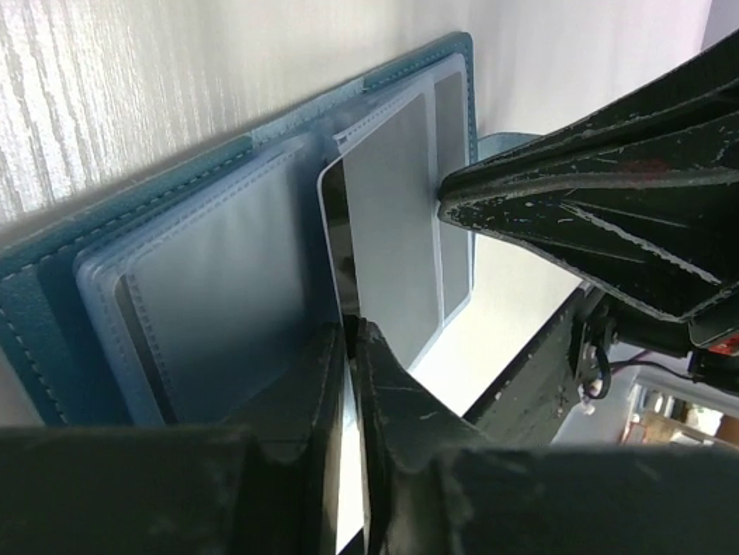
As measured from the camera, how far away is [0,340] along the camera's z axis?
83mm

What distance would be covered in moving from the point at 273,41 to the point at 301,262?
0.160 ft

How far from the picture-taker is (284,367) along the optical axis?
13.1 centimetres

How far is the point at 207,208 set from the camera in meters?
0.102

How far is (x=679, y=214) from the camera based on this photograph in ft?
0.493

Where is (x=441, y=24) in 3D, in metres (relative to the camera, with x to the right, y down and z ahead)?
(0.022, -0.077, 0.166)

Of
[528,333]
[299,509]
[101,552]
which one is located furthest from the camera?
[528,333]

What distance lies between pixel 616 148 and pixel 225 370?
0.361 feet

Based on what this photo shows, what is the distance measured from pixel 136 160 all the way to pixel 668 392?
31.21 inches

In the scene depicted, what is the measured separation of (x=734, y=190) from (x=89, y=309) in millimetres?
150

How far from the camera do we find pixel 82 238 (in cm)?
8.8

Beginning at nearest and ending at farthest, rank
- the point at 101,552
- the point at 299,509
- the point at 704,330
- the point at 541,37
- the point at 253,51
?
the point at 101,552
the point at 299,509
the point at 253,51
the point at 704,330
the point at 541,37

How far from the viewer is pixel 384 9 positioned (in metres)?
0.142

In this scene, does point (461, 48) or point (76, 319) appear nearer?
point (76, 319)

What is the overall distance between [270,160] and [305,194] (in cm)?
1.3

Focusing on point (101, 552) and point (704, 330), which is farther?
point (704, 330)

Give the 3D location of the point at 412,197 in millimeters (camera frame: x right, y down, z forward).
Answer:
(12, -23, 160)

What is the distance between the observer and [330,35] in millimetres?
128

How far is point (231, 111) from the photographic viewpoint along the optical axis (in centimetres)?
11.0

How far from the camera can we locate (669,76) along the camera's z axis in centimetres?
13.9

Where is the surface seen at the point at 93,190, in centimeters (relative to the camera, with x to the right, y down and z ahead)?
(-4.7, -1.5, 9.1)

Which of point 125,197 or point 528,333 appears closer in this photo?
point 125,197

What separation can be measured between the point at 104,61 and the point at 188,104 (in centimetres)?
1.8
